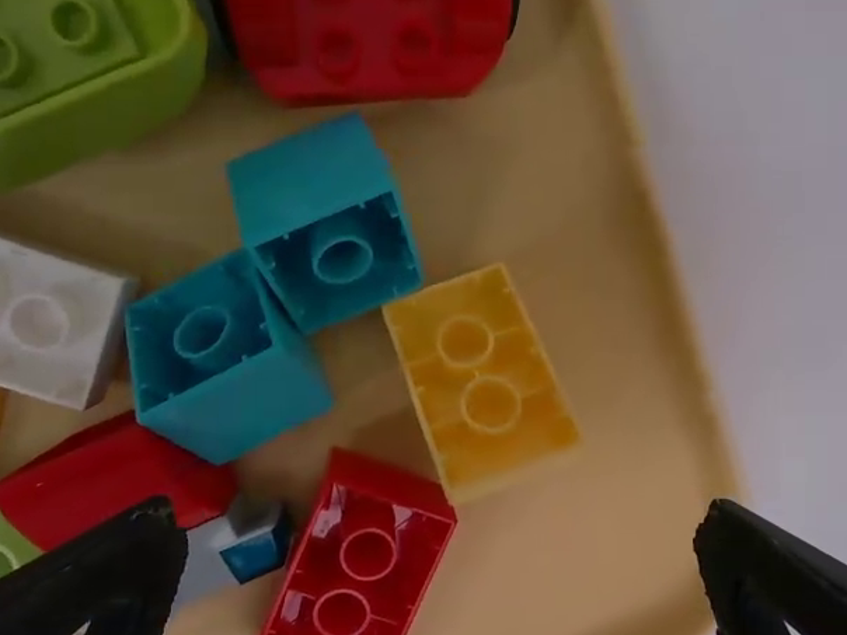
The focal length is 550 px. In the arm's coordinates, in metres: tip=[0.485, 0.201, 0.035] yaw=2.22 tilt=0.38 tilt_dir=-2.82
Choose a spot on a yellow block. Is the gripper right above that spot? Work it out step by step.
Yellow block: at (483, 388)
Where the gripper would land: (412, 440)
Gap right in the picture ≈ 0.014 m
Gap up in the picture ≈ 0.018 m
Picture right, in the arm's axes = (cos(yaw), sin(yaw)) = (cos(2.22), sin(2.22)) = (-0.605, 0.797)
Picture up, in the arm's axes = (-sin(yaw), cos(yaw)) = (-0.797, -0.605)
Move = gap right × picture right + gap up × picture up = 0.014 × (-0.605, 0.797) + 0.018 × (-0.797, -0.605) = (-0.023, 0.000) m
New position = tip + move = (0.485, 0.201) + (-0.023, 0.000) = (0.462, 0.201) m
Length of the move = √((-0.023)² + 0.000²) = 0.023 m
Lined up (within 0.02 m)? 0.023 ≥ 0.02, so no
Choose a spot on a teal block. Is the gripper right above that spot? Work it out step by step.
Teal block: at (313, 185)
Where the gripper would land: (412, 440)
Gap right in the picture ≈ -0.022 m
Gap up in the picture ≈ 0.062 m
Picture right, in the arm's axes = (cos(yaw), sin(yaw)) = (cos(2.22), sin(2.22)) = (-0.605, 0.797)
Picture up, in the arm's axes = (-sin(yaw), cos(yaw)) = (-0.797, -0.605)
Move = gap right × picture right + gap up × picture up = -0.022 × (-0.605, 0.797) + 0.062 × (-0.797, -0.605) = (-0.036, -0.055) m
New position = tip + move = (0.485, 0.201) + (-0.036, -0.055) = (0.449, 0.146) m
Length of the move = √((-0.036)² + (-0.055)²) = 0.066 m
Lined up (within 0.02 m)? 0.066 ≥ 0.02, so no
